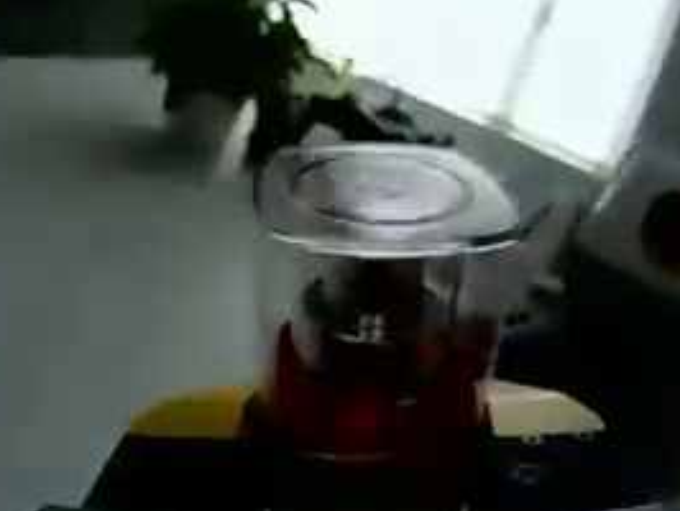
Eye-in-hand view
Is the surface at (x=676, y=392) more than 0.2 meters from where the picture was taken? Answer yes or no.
no
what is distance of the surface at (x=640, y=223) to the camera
15.8 centimeters
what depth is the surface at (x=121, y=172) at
78.6 centimeters
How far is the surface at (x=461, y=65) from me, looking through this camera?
211.4 centimeters
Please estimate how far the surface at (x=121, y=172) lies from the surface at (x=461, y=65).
170.9 centimeters
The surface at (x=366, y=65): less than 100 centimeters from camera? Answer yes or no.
no
